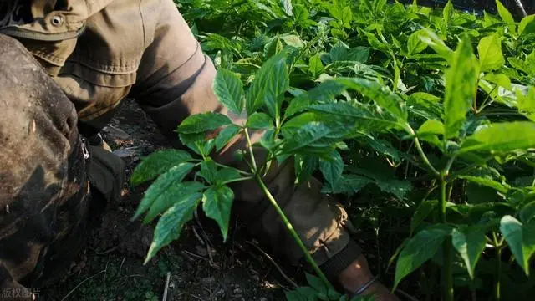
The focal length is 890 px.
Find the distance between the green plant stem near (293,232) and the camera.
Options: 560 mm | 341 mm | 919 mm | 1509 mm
1509 mm
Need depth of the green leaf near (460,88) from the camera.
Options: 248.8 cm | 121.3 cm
121.3 cm
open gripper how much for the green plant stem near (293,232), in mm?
8 mm
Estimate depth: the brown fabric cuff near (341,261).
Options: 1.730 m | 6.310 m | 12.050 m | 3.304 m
1.730 m
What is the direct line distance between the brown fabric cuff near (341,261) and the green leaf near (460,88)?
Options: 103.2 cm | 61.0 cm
61.0 cm
